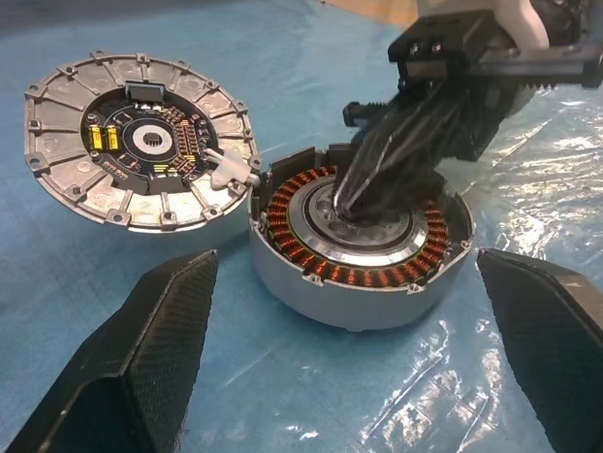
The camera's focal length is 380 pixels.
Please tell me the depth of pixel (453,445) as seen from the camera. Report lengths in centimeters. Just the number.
13.3
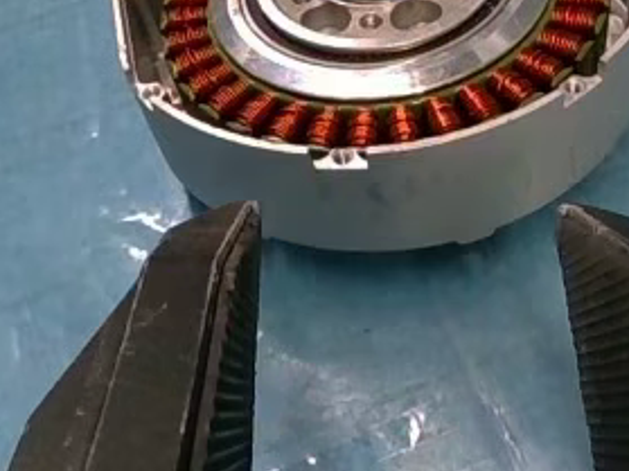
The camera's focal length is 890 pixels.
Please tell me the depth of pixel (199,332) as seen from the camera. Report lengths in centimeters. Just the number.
7.5
